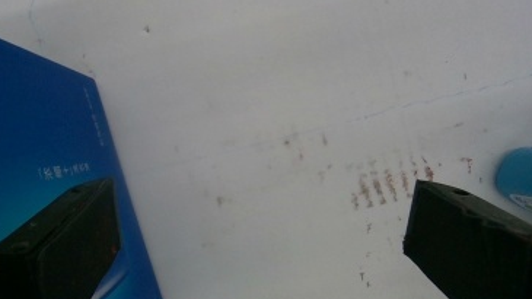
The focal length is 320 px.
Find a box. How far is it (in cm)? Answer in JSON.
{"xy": [16, 146], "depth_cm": 14.9}
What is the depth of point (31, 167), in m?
0.157
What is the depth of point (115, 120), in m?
0.270
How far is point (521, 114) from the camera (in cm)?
26.1
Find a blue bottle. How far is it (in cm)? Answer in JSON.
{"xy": [518, 172], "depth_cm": 24.6}
